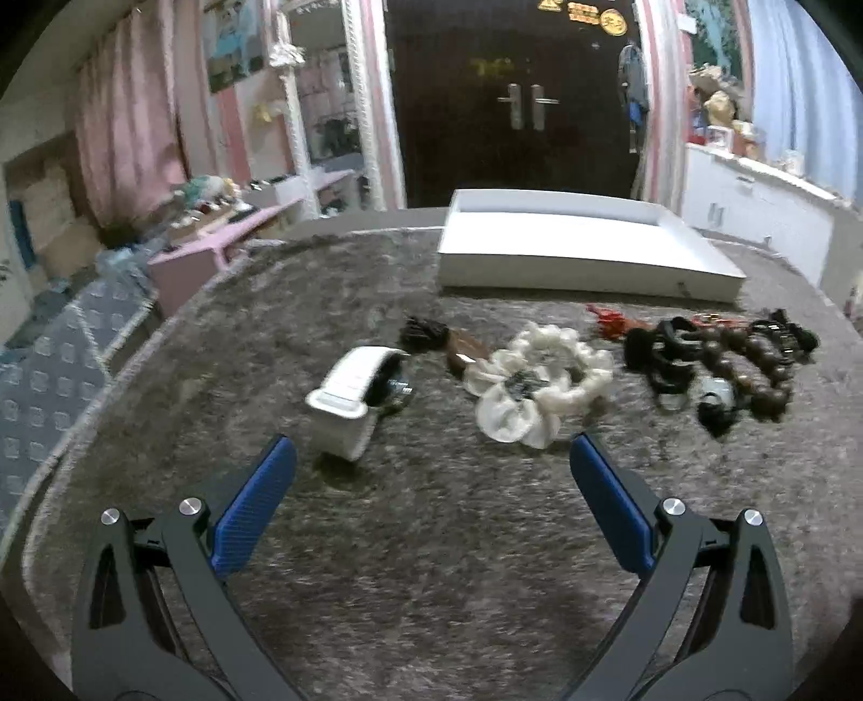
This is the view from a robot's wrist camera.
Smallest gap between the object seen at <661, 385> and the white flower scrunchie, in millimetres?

45 mm

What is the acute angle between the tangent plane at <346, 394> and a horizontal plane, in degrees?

11 degrees

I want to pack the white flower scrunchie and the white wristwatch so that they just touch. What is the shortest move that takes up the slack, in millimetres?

39 mm

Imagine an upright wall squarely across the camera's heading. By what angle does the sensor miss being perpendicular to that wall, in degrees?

50 degrees

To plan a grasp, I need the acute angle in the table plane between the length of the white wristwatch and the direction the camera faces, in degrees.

29 degrees

